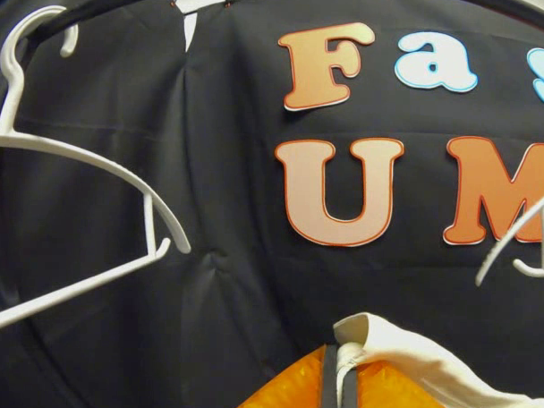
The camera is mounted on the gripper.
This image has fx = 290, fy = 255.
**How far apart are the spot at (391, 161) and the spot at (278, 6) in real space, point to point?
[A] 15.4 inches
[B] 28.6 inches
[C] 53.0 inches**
B

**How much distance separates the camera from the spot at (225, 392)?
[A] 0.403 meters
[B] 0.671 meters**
B

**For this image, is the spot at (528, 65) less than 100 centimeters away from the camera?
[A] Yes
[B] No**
A

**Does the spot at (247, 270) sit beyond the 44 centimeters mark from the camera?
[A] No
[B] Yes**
B

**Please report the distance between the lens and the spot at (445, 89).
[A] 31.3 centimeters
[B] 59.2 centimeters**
B

